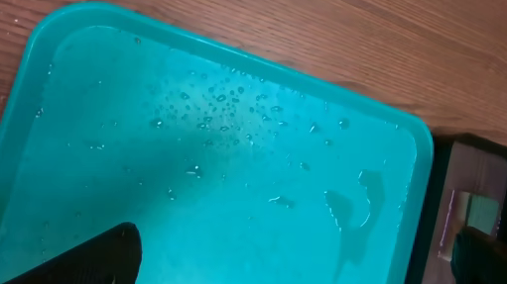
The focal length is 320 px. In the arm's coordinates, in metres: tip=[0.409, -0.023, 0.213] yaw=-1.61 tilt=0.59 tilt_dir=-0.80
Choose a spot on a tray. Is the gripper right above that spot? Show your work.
Tray: pixel (169, 135)
Going straight down, the gripper lands at: (195, 154)
Offset right in the picture ≈ -0.022 m
Offset up in the picture ≈ 0.018 m
Picture right, in the arm's axes = (cos(yaw), sin(yaw)) = (cos(-1.61), sin(-1.61)) = (-0.039, -0.999)
Picture up, in the arm's axes = (-sin(yaw), cos(yaw)) = (0.999, -0.039)
Move = offset right × picture right + offset up × picture up = -0.022 × (-0.039, -0.999) + 0.018 × (0.999, -0.039) = (0.019, 0.021) m
Target = tip + move = (0.409, -0.023) + (0.019, 0.021) = (0.428, -0.002) m
Length of the move = √(0.019² + 0.021²) = 0.028 m
Lined up (within 0.02 m)? 0.028 ≥ 0.02, so no
